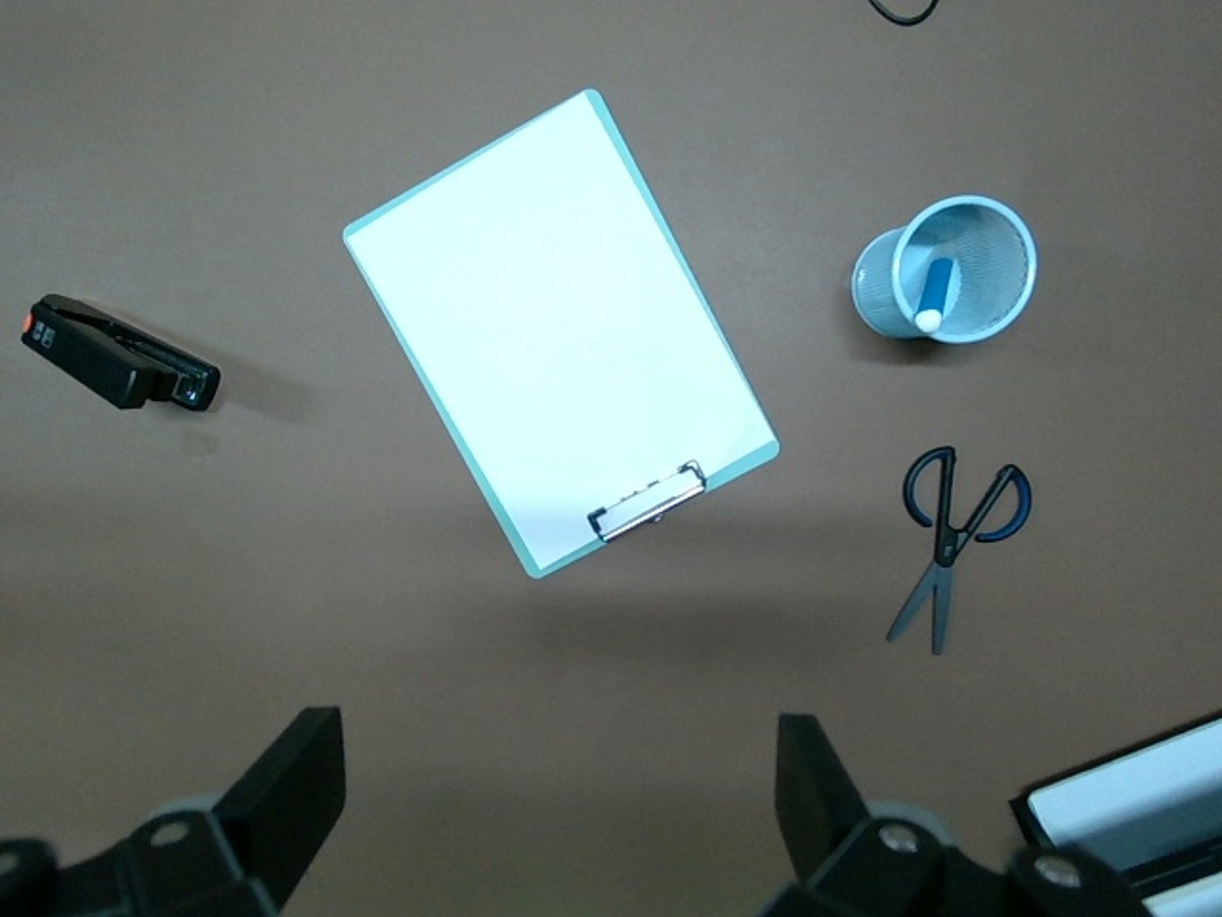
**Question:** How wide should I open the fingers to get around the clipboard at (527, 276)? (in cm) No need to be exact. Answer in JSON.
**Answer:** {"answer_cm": 22}

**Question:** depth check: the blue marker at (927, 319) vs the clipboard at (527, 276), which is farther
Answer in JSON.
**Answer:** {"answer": "clipboard"}

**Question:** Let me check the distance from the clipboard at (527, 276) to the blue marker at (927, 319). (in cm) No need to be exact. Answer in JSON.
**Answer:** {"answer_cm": 29}

